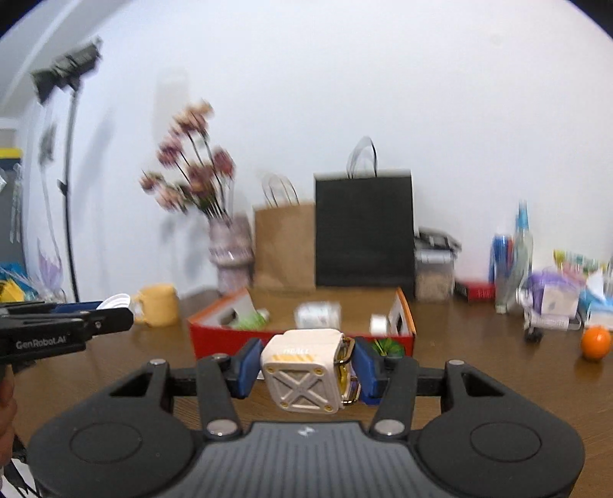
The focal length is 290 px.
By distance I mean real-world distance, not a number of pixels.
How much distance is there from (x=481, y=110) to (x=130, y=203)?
137.5 centimetres

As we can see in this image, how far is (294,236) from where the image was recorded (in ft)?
2.603

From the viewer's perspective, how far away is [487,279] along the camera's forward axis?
0.715 meters

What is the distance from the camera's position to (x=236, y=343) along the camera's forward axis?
0.390m

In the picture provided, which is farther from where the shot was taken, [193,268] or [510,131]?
[193,268]

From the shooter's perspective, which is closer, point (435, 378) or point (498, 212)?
point (435, 378)

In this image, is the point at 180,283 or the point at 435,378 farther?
the point at 180,283

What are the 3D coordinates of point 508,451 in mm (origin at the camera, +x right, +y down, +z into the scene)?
(42, 36, 40)

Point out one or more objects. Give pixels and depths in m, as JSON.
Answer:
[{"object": "cream cube", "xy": [303, 370], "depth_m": 0.121}]

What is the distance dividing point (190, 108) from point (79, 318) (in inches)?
24.28

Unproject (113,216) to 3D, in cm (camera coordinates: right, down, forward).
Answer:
(-92.4, -28.6, 110.5)

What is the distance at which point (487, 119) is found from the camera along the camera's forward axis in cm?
61.3

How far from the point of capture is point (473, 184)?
67.5 cm

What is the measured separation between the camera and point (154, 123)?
943 mm

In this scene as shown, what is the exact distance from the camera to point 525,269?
0.609 metres

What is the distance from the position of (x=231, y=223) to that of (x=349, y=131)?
438 millimetres

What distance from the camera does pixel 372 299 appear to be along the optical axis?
22.19 inches

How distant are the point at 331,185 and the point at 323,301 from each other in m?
0.306
